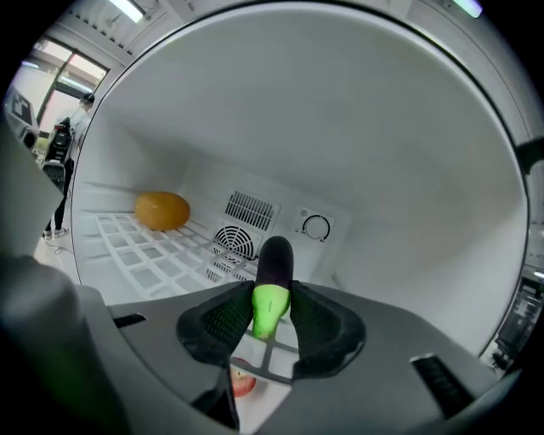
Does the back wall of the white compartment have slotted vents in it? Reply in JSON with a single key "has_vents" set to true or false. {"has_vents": true}
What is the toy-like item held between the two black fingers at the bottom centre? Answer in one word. Eggplant
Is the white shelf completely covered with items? No, most of the white shelf is empty.
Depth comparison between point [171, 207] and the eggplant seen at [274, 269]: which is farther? Point [171, 207].
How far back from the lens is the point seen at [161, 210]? 14.6 cm.
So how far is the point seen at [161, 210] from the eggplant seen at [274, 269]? 17.0 cm.
